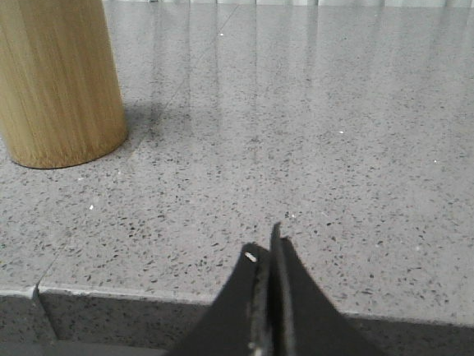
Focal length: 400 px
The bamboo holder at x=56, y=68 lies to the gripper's left.
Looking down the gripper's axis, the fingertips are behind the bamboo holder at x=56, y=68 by 14.3 centimetres.
